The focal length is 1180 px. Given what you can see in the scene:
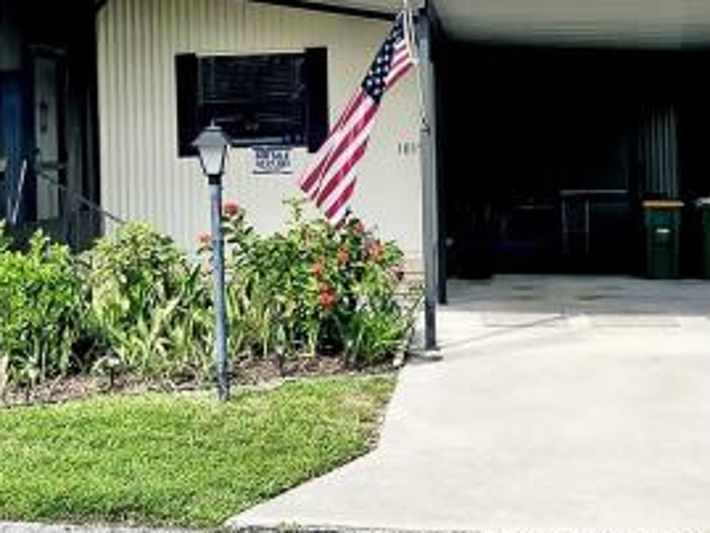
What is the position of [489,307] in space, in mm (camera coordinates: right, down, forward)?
(1203, 357, 10996)

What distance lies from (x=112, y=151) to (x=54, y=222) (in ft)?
4.76

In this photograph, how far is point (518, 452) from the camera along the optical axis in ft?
19.9

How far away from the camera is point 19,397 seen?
7209 millimetres

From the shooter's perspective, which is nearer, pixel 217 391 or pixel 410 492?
pixel 410 492

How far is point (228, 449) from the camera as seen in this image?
19.3 feet

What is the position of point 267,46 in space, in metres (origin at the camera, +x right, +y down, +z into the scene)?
(-0.93, -2.36, 12.49)

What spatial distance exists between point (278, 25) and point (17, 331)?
5.99 meters

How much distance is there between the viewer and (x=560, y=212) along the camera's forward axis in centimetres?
1435

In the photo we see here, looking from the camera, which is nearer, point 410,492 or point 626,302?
point 410,492

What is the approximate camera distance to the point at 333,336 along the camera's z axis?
8302 mm

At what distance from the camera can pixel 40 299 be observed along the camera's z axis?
747cm

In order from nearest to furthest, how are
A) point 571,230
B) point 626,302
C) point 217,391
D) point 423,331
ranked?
1. point 217,391
2. point 423,331
3. point 626,302
4. point 571,230

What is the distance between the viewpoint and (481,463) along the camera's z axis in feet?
19.3

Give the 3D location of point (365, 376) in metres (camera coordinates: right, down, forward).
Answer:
(0.06, 0.70, 7.76)

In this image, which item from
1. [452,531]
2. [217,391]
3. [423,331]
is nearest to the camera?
[452,531]

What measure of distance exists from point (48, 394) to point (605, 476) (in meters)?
3.41

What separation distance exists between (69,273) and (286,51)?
5.46 metres

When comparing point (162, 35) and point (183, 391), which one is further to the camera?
point (162, 35)

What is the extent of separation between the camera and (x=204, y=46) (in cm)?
1262

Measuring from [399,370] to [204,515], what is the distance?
3.19 meters

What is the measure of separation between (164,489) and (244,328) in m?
2.93

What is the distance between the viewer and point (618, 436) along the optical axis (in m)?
6.38
